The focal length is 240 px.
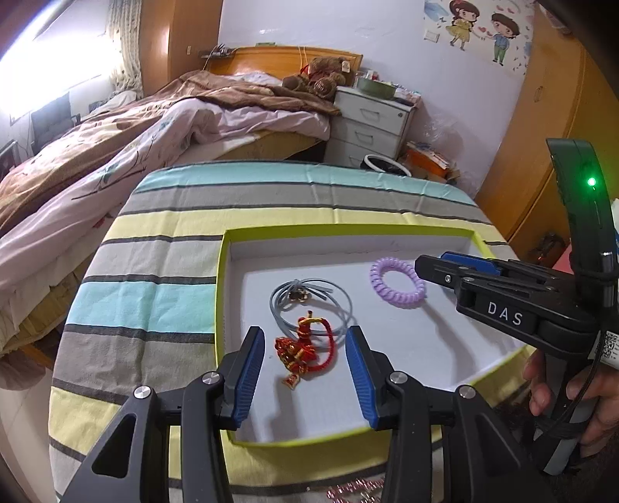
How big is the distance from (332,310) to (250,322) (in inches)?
2.42

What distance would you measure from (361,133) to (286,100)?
0.425m

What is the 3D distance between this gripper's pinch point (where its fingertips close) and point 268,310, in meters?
0.049

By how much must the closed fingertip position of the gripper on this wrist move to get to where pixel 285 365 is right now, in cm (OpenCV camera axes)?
(-1.3, 2.5, 1.2)

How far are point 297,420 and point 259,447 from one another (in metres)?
0.040

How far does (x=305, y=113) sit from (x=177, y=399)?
1.124 meters

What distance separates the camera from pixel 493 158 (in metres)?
1.081

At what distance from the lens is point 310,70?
3.540 ft

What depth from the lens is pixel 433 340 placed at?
0.170 m

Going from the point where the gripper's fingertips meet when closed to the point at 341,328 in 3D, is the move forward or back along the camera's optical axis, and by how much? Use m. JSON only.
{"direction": "forward", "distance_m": 0.036}

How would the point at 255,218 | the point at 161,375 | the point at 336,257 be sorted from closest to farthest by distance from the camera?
the point at 161,375 → the point at 336,257 → the point at 255,218

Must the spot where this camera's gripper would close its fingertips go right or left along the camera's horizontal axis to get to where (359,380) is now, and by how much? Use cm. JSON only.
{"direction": "right", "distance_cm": 2.1}

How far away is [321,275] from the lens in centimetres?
19.8

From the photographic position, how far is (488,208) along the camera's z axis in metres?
1.003

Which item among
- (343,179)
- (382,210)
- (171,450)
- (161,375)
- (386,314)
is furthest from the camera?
(343,179)

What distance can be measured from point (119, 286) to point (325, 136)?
119.1cm

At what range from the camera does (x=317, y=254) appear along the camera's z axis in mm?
211

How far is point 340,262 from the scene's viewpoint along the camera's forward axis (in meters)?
0.210

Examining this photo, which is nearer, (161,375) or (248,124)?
(161,375)

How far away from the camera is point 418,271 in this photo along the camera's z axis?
0.170 m

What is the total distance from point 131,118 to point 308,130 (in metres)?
0.949

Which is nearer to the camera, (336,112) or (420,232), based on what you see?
(420,232)

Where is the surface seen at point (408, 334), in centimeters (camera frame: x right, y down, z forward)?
(8.0, 5.0, 17.1)

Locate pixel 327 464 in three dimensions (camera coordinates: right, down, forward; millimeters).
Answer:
(12, 115, 106)

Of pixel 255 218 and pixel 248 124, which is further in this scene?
pixel 248 124

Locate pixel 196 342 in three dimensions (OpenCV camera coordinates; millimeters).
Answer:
(-75, 48, 145)

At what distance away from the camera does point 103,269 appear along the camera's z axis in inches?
6.44
